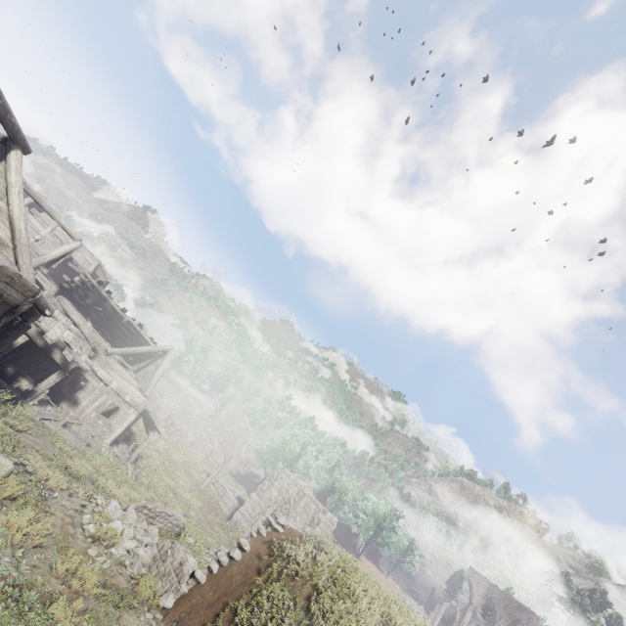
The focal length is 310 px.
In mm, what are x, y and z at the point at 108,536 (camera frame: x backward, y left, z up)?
(-7691, 5035, -5492)

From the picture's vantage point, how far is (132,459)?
62.8 feet

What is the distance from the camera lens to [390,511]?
4859cm

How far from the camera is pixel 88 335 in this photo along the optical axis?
16969 millimetres

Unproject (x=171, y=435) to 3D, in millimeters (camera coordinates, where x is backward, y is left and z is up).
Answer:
(-35156, 15875, -13788)

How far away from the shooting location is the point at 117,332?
78.4ft

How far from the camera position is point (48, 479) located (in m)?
8.59

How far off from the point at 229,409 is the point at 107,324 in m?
41.3

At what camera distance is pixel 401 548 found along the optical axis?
5375cm

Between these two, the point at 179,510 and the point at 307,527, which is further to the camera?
the point at 307,527

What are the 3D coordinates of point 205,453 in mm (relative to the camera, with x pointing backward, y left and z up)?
(-43781, 14981, -19633)

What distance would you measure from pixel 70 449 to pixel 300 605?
12799 millimetres

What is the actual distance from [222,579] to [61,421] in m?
12.7

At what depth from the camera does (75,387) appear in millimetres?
20953

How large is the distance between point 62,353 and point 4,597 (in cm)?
1249

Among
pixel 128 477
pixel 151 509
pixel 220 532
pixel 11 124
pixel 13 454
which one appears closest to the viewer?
pixel 13 454

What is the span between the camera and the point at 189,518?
1869 cm

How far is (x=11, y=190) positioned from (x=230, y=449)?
166 feet

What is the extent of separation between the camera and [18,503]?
6930mm

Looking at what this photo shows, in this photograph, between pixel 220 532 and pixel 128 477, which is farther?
pixel 220 532

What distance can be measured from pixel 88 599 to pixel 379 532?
51531 mm

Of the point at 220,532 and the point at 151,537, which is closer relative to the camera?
the point at 151,537

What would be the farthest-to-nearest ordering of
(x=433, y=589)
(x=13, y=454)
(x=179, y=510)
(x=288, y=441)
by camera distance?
1. (x=433, y=589)
2. (x=288, y=441)
3. (x=179, y=510)
4. (x=13, y=454)
